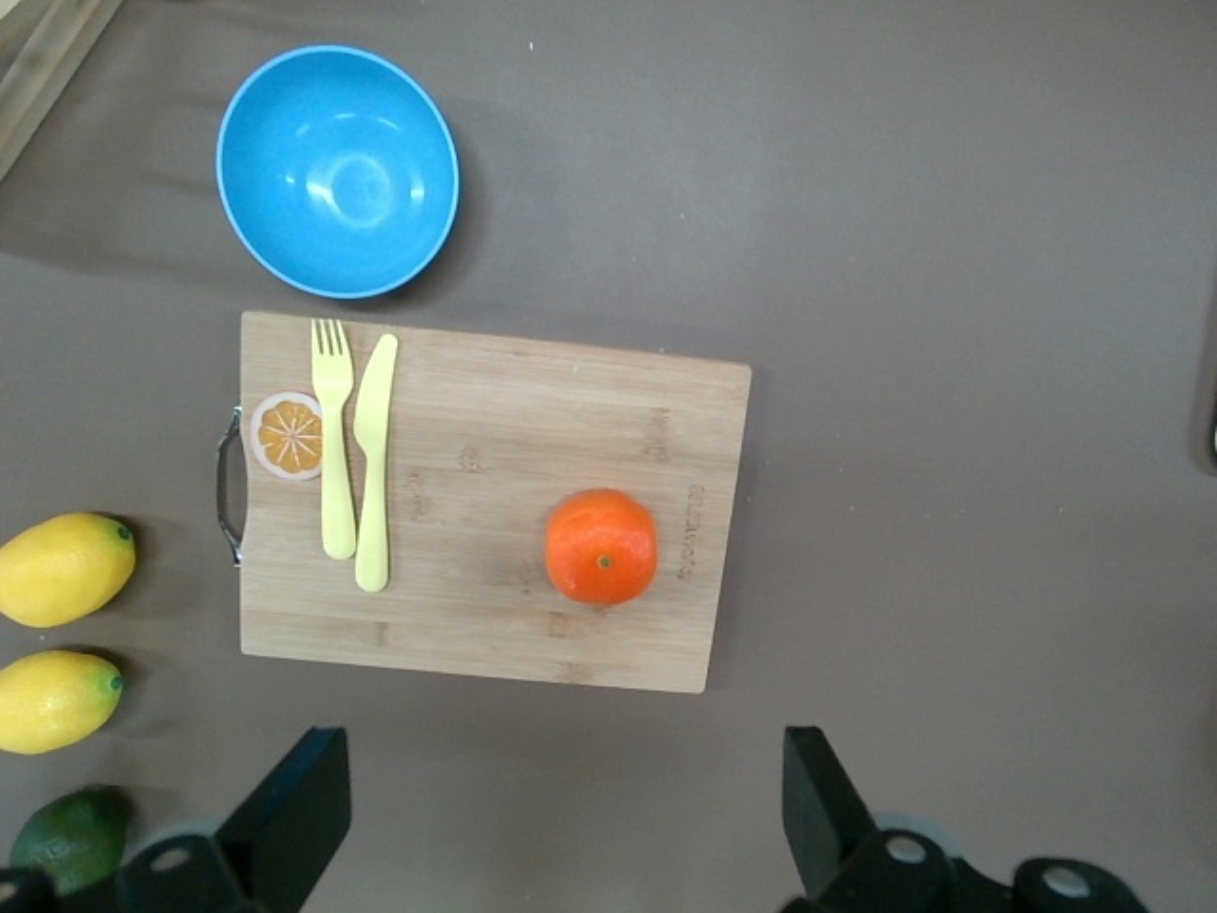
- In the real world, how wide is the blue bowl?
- 13.3 centimetres
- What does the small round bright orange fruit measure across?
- My estimate is 6.8 centimetres.
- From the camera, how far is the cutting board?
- Estimated at 48.6 centimetres.
